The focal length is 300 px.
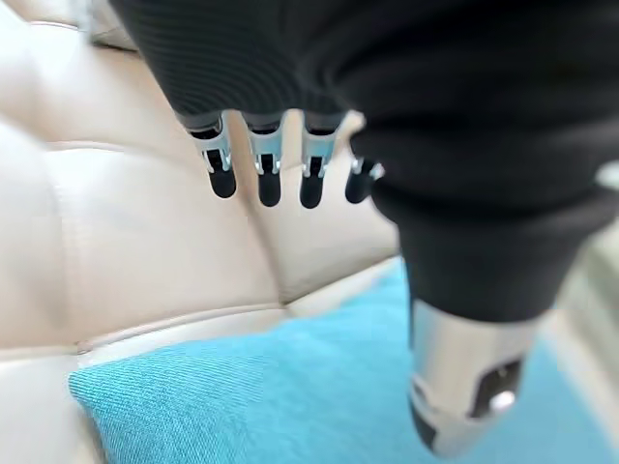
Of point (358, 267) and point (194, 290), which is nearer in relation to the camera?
point (194, 290)

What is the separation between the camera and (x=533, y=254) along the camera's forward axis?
55mm

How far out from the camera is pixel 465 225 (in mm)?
57

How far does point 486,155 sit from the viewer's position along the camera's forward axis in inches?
1.94

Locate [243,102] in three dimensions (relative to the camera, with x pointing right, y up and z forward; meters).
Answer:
(-0.020, 0.040, 0.083)

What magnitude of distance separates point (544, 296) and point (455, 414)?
4.1cm

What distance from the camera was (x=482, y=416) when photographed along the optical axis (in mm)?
79

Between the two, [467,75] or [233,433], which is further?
[233,433]

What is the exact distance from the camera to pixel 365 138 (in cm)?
6.3

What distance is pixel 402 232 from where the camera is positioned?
0.223 ft

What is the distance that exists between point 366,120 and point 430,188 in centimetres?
1.9

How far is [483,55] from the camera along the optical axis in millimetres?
43

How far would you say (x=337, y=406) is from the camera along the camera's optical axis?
22.8 centimetres

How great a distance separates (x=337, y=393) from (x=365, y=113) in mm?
224

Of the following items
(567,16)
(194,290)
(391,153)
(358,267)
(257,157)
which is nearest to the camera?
(567,16)

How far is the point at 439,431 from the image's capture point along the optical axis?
0.286 feet

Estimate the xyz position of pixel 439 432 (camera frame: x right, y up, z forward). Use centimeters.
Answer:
(3.5, -5.3, 8.8)

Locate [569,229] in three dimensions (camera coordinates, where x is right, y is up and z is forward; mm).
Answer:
(43, 3, 52)

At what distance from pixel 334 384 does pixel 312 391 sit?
0.018 metres

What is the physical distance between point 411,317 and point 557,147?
4.8cm

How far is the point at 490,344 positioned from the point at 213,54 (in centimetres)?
8.8

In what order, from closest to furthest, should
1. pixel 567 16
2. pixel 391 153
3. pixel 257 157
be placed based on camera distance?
1. pixel 567 16
2. pixel 391 153
3. pixel 257 157
